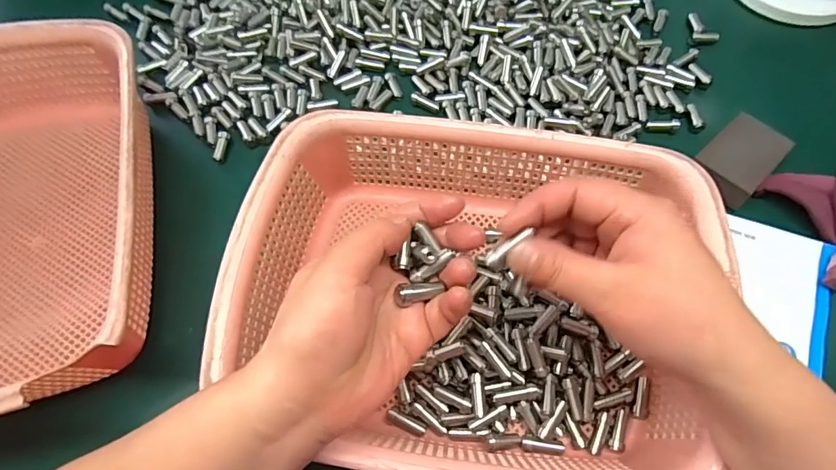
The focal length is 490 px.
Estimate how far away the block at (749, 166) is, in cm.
39.1
